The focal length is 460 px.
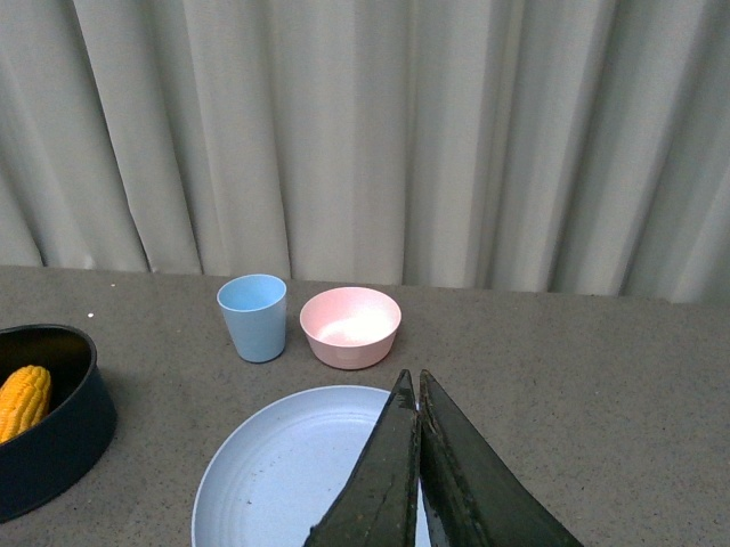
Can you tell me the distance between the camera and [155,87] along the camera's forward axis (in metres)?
0.581

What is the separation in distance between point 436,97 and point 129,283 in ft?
1.754

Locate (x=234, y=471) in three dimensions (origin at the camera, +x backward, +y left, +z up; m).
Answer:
(-0.391, 0.114, -0.167)

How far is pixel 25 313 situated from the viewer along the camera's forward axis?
0.641 meters

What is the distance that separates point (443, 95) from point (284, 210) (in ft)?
0.897

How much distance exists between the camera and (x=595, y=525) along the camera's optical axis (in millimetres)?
365

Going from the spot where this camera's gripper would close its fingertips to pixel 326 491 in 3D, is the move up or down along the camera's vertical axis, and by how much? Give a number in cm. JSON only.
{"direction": "down", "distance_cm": 15.8}

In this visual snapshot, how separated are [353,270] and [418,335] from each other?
0.540 feet

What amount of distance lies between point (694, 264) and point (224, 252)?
67.9cm

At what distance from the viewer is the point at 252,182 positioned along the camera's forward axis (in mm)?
629

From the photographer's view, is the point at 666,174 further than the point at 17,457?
Yes

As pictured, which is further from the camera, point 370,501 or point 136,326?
point 136,326

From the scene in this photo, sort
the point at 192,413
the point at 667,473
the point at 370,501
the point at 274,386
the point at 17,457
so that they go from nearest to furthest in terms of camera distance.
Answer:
the point at 370,501, the point at 17,457, the point at 667,473, the point at 192,413, the point at 274,386

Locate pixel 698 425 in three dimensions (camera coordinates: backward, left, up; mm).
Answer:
(-453, -336, -148)

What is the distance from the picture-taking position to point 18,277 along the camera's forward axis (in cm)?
73.3

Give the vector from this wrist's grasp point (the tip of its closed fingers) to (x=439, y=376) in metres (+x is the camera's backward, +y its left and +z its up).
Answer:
(-0.418, -0.077, -0.089)

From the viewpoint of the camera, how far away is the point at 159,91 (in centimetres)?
58.6

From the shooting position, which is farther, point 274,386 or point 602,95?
point 602,95

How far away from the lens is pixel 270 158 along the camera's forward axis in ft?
2.034

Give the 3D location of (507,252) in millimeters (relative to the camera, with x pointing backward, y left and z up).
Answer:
(-693, -216, 41)

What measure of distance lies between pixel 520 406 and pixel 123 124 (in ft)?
1.935

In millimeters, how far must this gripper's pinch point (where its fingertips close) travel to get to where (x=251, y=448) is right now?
357

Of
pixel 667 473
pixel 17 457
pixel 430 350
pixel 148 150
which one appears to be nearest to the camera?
pixel 17 457

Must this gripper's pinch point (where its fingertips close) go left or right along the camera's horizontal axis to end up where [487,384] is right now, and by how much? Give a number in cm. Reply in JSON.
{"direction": "right", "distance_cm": 12.8}

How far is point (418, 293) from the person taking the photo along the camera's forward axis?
678 mm

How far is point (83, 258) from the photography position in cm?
74.3

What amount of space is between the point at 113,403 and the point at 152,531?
157 mm
